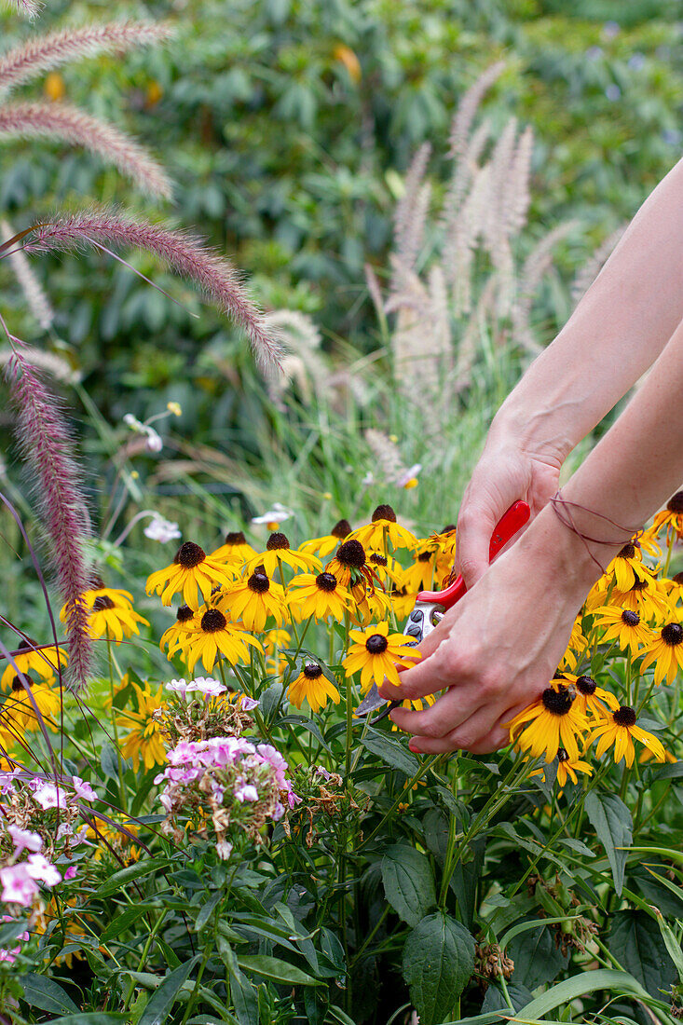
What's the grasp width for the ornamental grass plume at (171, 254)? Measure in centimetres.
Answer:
Best guess: 2.1 centimeters.
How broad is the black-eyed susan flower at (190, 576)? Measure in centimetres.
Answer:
It measures about 5.5 centimeters.
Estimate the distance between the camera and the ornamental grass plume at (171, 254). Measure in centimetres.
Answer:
It's about 73.5 centimeters away.
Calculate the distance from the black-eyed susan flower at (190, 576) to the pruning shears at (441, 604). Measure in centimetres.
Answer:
Somewhere around 17.4 centimeters.
